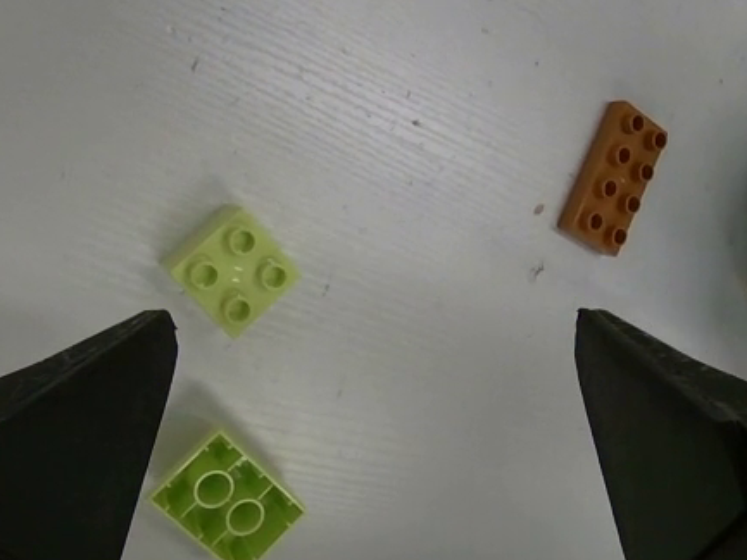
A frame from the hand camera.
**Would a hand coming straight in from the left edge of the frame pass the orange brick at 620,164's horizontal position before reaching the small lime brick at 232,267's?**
no

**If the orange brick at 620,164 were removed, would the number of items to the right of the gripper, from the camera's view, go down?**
yes

